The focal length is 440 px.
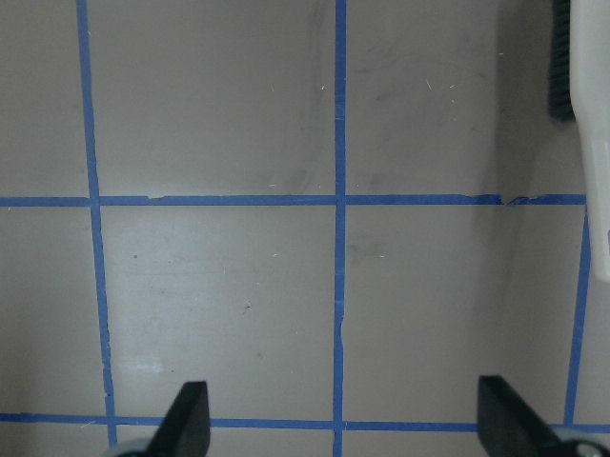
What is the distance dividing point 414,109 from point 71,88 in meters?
0.33

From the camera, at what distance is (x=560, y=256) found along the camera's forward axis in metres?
0.43

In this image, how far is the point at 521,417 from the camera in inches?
4.64

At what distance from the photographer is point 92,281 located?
1.486 ft

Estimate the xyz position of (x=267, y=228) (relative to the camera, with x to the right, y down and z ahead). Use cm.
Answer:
(-3.8, -0.2, 43.6)

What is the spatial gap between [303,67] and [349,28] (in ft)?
0.18

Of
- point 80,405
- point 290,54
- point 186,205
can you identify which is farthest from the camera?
point 80,405

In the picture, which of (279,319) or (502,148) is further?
(279,319)

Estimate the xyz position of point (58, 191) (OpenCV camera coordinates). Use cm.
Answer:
(-24.6, -3.8, 43.9)

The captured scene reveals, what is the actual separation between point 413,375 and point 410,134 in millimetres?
243

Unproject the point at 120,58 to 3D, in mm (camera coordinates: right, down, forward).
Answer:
(-175, -162, 416)

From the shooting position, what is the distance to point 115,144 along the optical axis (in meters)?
0.43

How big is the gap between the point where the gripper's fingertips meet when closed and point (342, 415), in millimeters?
336

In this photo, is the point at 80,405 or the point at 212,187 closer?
the point at 212,187

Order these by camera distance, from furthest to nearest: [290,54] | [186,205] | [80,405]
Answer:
[80,405]
[186,205]
[290,54]

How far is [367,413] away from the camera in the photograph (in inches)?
18.25

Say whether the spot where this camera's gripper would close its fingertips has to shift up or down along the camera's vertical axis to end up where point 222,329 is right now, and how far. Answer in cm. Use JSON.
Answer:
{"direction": "down", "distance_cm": 4.5}

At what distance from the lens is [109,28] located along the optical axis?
0.41 meters

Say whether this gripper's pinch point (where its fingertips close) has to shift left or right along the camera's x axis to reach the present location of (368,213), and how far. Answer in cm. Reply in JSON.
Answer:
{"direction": "right", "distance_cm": 4.8}

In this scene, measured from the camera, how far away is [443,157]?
1.371 feet

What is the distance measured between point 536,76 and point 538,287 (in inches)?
7.87

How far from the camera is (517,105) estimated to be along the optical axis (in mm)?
407

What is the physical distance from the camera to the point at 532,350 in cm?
44.5

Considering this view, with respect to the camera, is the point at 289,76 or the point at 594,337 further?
the point at 594,337

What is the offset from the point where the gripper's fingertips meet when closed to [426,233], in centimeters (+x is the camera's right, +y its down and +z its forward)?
(10.5, -5.4, 27.0)

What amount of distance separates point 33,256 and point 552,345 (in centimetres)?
53.3

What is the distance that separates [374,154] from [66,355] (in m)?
0.38
